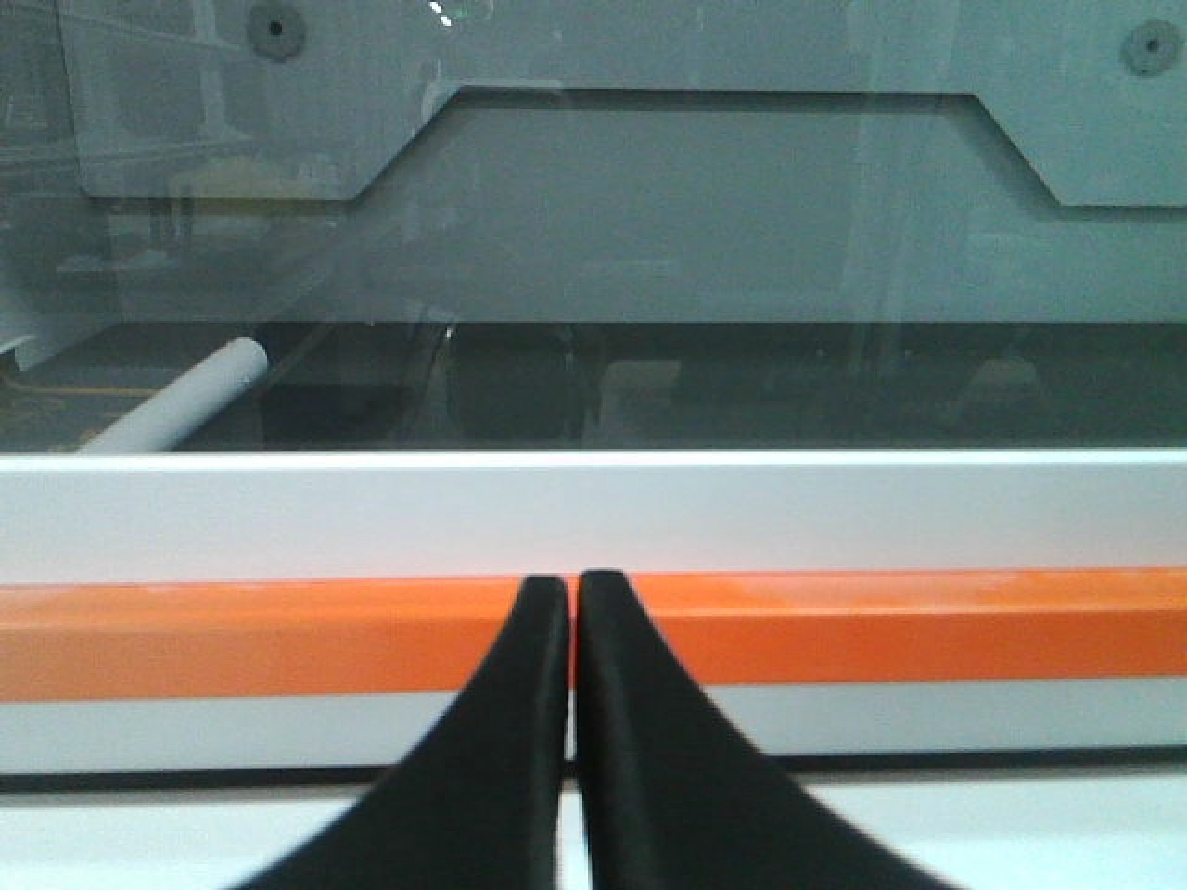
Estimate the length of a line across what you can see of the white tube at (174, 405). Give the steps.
Real size ≈ 3.2 cm
Opposite edges: (163, 389), (192, 430)
Size in the image = √((192 - 163)² + (430 - 389)²) = 50 px
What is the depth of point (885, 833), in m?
0.26
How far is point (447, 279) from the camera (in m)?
0.96
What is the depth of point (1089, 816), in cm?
27.0
